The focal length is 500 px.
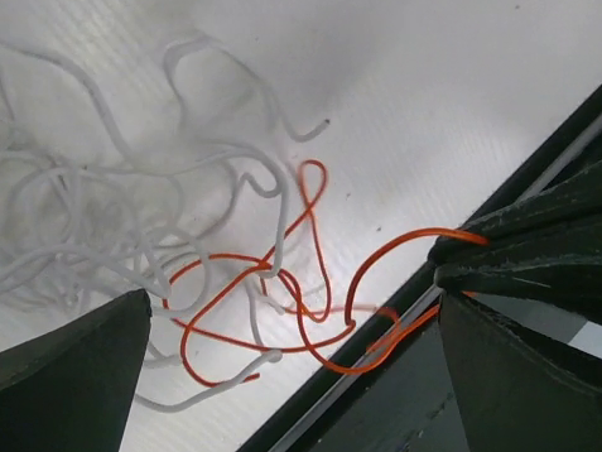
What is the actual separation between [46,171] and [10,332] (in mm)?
62

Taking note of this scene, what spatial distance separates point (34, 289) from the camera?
0.180m

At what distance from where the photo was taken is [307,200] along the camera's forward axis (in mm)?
228

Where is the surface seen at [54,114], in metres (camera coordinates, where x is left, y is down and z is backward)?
(0.083, -0.037, -0.167)

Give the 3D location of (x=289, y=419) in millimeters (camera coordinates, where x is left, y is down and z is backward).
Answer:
(6, 106, -267)

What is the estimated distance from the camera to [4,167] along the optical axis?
16.4 cm

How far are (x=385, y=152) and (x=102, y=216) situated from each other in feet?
0.437

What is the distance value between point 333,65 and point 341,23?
0.055ft

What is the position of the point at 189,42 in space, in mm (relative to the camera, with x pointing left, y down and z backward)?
(40, -67, -182)

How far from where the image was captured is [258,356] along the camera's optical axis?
24.1cm

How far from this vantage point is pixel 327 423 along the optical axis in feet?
0.925

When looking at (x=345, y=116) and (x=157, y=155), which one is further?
(x=345, y=116)

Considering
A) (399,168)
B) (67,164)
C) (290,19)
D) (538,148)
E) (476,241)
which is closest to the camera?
(476,241)

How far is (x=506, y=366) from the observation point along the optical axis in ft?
0.328

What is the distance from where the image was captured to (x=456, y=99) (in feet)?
0.838

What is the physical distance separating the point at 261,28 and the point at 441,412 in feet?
0.859

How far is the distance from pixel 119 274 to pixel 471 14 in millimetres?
203

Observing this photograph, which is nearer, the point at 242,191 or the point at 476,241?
the point at 476,241

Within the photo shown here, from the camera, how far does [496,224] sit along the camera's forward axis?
0.129 metres

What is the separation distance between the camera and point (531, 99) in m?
0.284

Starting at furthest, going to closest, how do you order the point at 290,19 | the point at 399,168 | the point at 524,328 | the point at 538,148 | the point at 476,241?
the point at 538,148 → the point at 399,168 → the point at 290,19 → the point at 476,241 → the point at 524,328

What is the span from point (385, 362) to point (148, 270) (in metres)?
0.158
